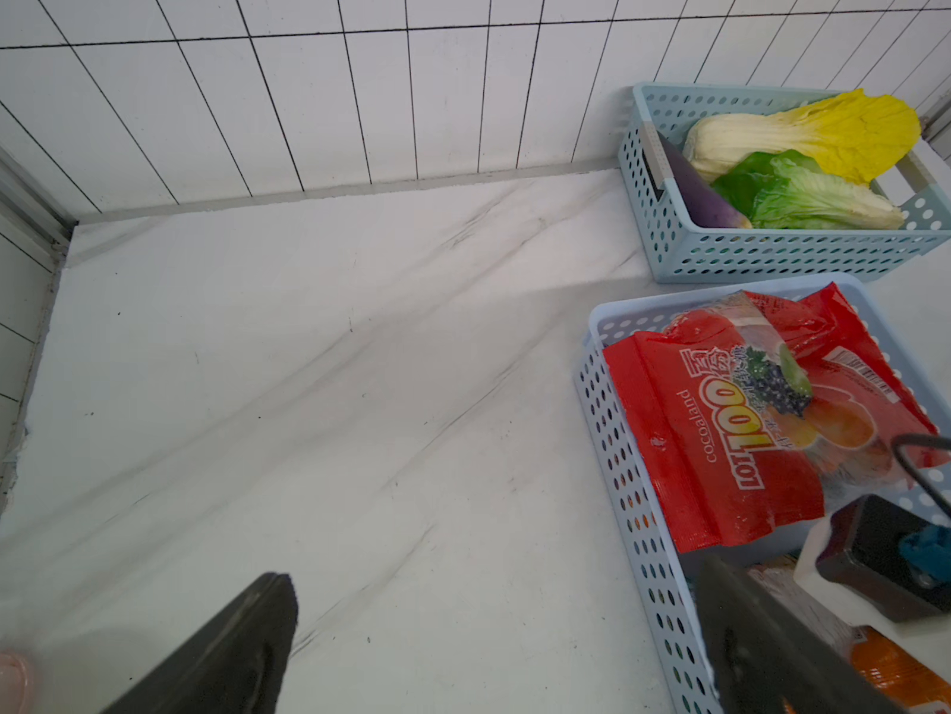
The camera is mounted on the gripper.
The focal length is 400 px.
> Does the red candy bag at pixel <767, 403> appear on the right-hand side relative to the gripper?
Yes
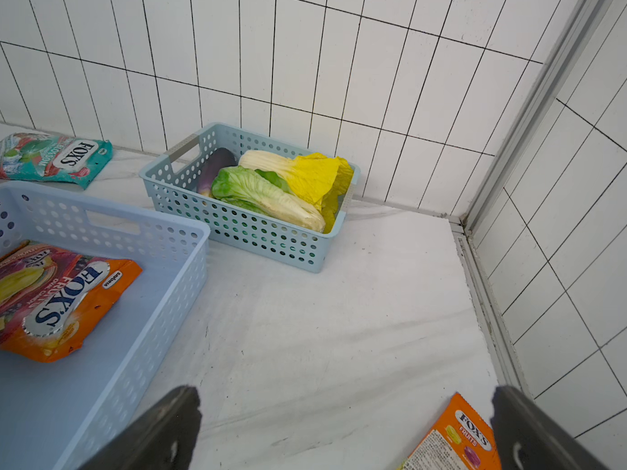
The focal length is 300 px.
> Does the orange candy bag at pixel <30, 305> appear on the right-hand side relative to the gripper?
No
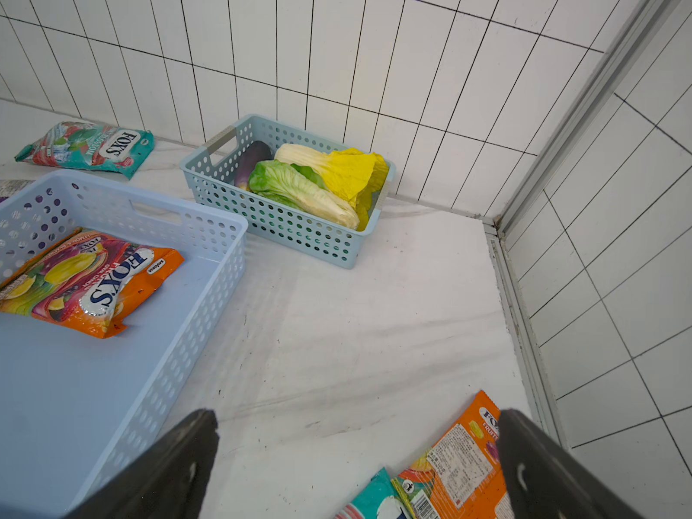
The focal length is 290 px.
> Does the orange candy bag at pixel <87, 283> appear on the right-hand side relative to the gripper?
No
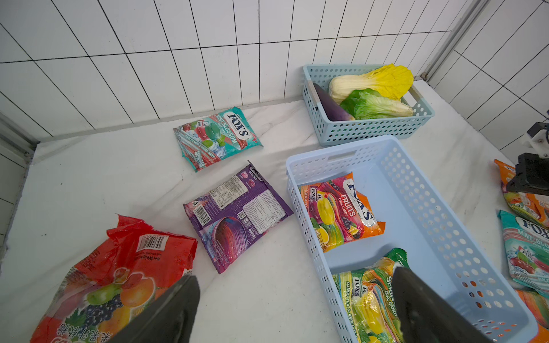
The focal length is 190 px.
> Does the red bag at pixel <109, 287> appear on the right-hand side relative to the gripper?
No
